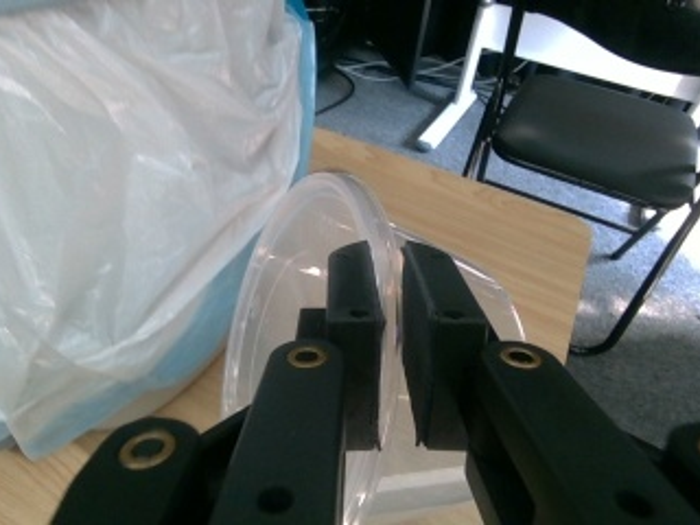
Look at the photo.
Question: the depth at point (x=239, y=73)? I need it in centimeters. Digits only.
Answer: 18.9

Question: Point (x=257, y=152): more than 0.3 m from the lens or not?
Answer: no

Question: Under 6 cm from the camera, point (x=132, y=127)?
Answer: no

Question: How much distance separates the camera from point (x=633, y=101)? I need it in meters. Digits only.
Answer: 1.043

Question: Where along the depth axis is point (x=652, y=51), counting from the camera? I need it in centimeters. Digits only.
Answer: 69.5

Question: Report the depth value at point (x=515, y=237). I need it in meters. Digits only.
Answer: 0.444

